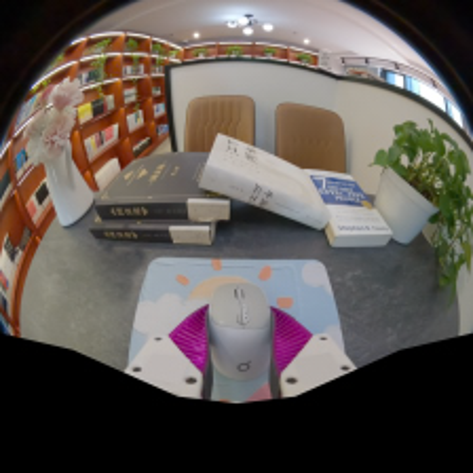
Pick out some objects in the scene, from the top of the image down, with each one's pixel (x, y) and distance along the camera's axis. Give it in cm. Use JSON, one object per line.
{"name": "brown chair", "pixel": [229, 115], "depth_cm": 90.6}
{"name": "brown chair", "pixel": [307, 136], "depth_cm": 74.5}
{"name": "white book", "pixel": [237, 169], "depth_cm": 23.8}
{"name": "thick black book", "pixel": [159, 186], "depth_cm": 26.7}
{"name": "white book", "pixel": [353, 222], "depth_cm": 26.8}
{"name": "thick black book", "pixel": [146, 231], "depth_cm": 25.9}
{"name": "light blue mouse pad", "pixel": [172, 288], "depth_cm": 22.2}

